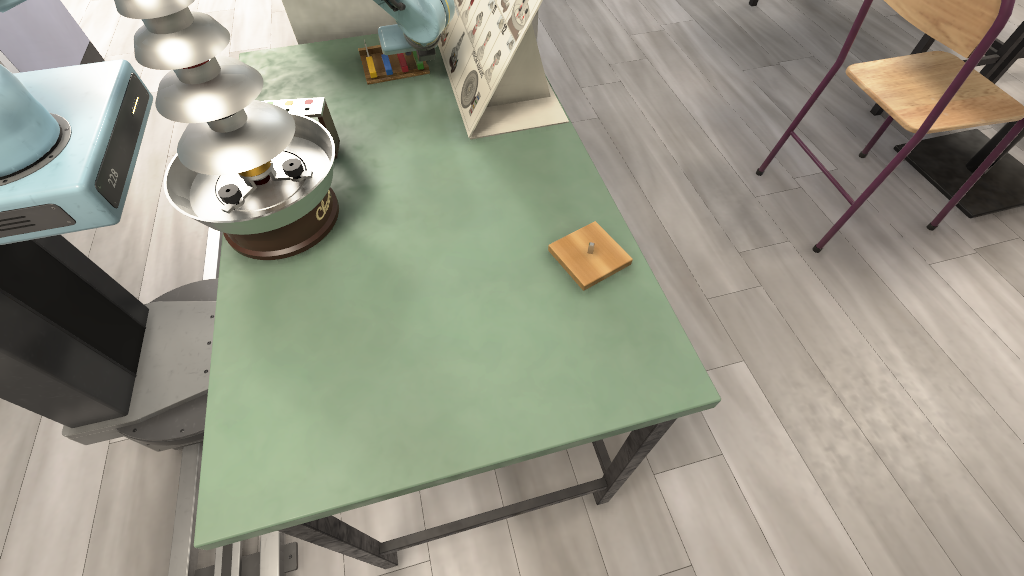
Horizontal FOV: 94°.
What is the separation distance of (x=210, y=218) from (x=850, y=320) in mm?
1695

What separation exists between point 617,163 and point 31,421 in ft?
6.647

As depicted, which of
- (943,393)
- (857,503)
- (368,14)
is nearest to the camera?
(368,14)

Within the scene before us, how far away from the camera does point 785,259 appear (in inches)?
63.89

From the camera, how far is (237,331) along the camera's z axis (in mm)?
652

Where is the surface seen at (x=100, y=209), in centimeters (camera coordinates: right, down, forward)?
(-57.7, -11.0, 67.2)

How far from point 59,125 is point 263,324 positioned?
0.441 meters

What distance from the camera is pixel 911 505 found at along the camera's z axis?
46.75 inches

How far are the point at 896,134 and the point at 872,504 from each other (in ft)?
5.202

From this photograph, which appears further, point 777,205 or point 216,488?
point 777,205

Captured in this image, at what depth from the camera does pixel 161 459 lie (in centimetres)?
125.9

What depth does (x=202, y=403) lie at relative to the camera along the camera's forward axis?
3.558 feet

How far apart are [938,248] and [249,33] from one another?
316.1 centimetres

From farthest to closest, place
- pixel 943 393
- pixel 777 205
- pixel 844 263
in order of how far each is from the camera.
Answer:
pixel 777 205 → pixel 844 263 → pixel 943 393

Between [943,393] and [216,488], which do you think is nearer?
[216,488]

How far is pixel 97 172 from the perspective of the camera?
2.209 ft

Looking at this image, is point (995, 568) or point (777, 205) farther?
point (777, 205)

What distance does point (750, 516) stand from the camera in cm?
117.5

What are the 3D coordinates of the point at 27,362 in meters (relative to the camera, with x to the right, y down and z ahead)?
(-0.847, 0.130, 0.838)

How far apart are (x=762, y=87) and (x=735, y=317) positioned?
4.245 ft

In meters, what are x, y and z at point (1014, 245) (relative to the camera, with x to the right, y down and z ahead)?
(1.734, -0.147, 1.653)

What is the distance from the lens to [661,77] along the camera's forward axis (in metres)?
2.228

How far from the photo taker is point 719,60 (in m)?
2.306
